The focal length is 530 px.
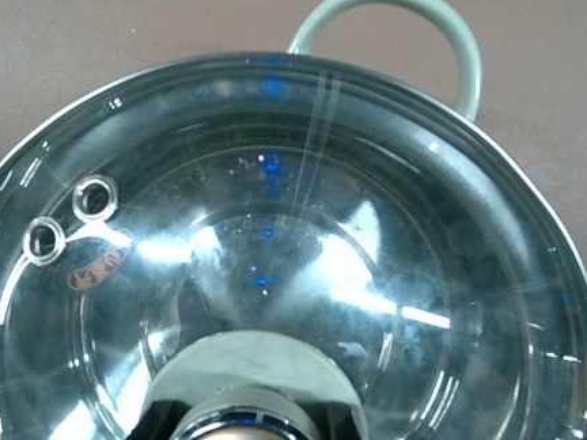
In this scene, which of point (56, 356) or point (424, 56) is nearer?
point (56, 356)

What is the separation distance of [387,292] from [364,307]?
11 millimetres

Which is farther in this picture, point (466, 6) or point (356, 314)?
point (466, 6)

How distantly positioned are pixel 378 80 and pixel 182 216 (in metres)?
0.094

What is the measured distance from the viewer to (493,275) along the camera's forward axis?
0.656 feet

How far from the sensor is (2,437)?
0.626 feet

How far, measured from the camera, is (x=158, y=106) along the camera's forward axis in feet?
0.601

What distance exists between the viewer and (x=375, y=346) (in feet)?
0.718

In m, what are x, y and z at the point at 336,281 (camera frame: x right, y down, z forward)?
(0.018, 0.026, 0.217)

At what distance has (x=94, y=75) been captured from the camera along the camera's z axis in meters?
0.305

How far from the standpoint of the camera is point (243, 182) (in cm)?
21.5

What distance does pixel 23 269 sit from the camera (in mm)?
189

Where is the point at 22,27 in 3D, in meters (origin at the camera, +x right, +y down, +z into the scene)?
(-0.155, -0.110, 0.303)

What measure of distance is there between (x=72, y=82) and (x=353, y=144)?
0.192 meters

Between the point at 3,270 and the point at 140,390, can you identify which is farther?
the point at 140,390

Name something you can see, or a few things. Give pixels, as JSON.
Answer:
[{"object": "glass lid", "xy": [387, 258]}]

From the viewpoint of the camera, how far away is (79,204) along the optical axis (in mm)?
192

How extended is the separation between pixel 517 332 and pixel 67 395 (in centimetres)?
18.1
